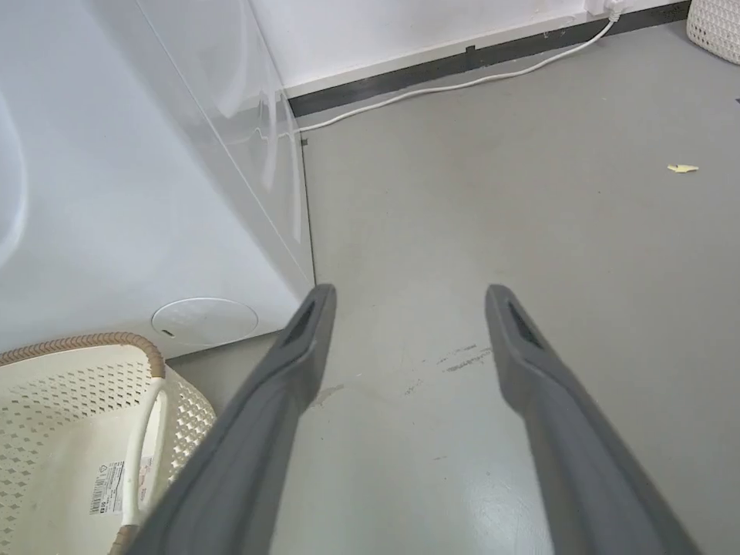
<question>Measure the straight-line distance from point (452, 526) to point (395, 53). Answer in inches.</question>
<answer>31.6</answer>
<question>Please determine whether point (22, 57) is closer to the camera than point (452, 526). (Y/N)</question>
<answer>Y.</answer>
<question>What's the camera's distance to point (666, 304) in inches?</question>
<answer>17.2</answer>
